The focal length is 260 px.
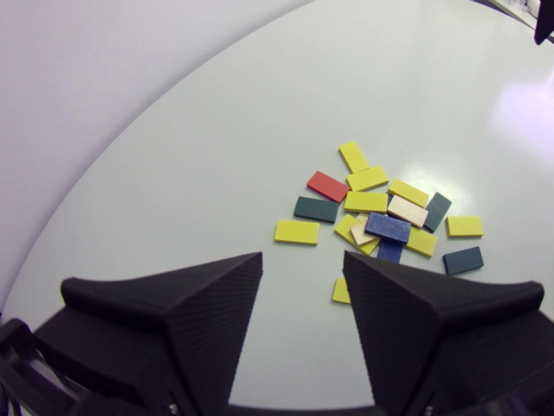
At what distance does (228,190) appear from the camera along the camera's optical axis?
29.8cm

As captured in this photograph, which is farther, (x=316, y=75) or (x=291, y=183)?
(x=316, y=75)

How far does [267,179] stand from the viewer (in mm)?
293

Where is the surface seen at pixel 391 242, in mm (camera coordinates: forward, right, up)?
(225, 105, -33)

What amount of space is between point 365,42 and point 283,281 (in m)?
0.434

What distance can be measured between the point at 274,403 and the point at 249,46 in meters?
0.570

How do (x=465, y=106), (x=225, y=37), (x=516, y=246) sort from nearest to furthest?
(x=516, y=246), (x=465, y=106), (x=225, y=37)

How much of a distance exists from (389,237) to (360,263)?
123mm

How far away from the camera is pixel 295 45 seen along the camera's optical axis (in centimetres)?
42.6

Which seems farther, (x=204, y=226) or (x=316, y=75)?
(x=316, y=75)

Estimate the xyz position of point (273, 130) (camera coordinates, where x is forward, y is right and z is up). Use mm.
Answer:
(327, -5, 99)

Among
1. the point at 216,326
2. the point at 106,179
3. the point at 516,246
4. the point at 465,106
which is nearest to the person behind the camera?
the point at 216,326

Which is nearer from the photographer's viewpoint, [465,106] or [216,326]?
[216,326]

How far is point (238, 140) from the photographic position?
331mm

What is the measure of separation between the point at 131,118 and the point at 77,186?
6.66 inches

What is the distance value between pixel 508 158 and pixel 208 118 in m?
0.428

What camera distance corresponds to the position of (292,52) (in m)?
0.414

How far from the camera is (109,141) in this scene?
16.67 inches

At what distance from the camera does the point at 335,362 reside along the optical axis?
0.635 feet

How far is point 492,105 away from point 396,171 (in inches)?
8.87

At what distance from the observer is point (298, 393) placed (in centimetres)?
18.7

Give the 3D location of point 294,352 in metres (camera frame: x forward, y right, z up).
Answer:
(0.205, 0.013, -0.127)

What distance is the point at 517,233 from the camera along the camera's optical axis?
194mm
